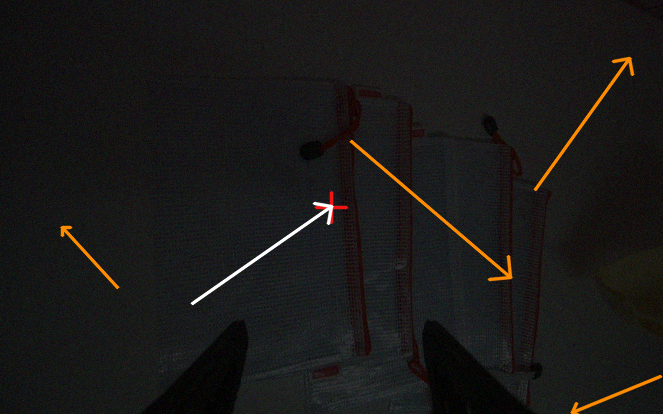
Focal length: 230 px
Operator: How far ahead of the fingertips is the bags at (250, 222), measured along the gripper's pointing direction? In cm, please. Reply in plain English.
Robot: Around 11.4 centimeters to go.
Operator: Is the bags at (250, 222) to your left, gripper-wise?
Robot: yep
